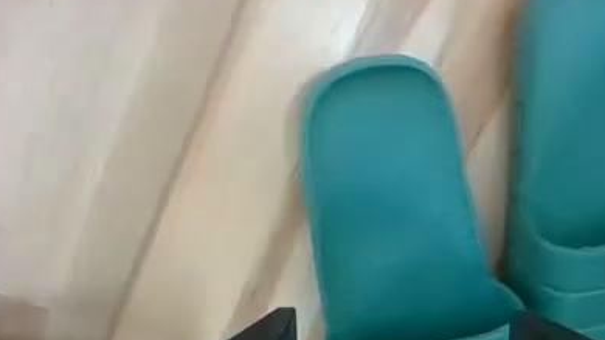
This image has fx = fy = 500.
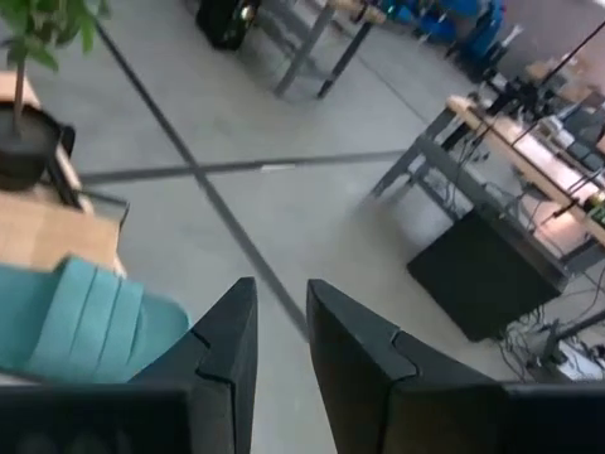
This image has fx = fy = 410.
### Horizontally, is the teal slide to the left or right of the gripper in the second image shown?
left

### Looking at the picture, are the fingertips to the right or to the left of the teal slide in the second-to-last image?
left

